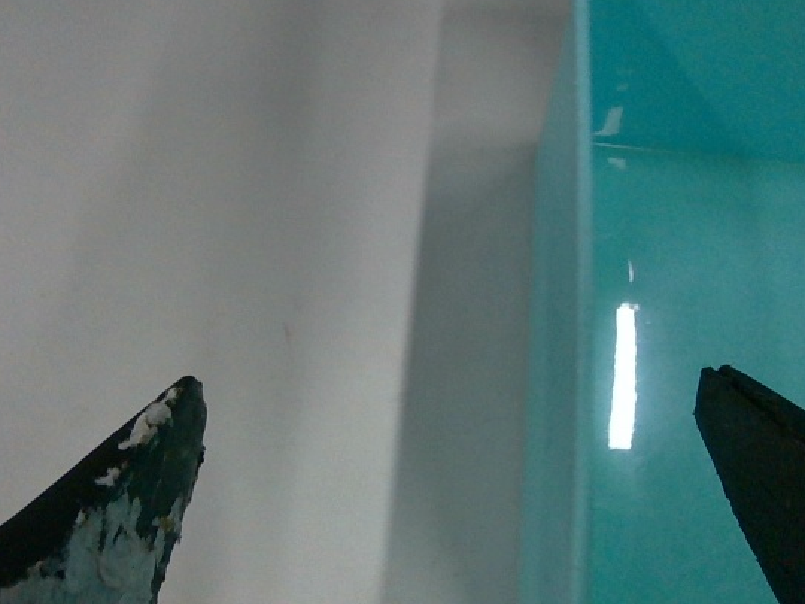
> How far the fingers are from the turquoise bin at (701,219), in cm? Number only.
19
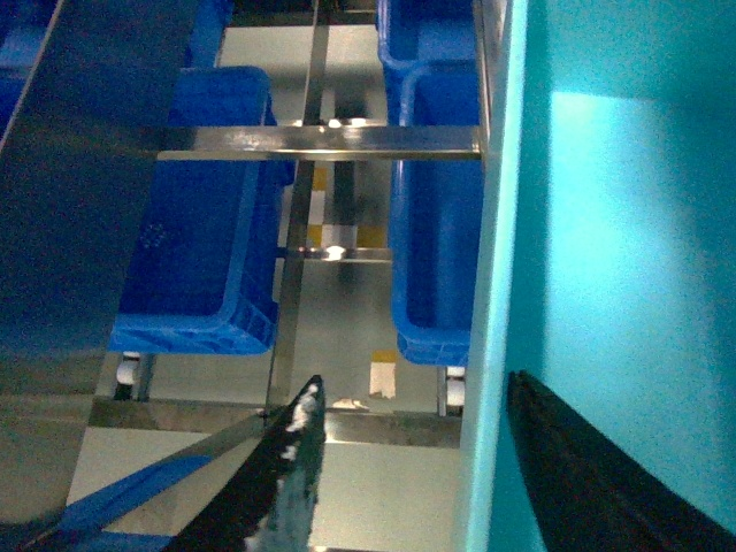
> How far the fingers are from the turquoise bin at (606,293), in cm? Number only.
12
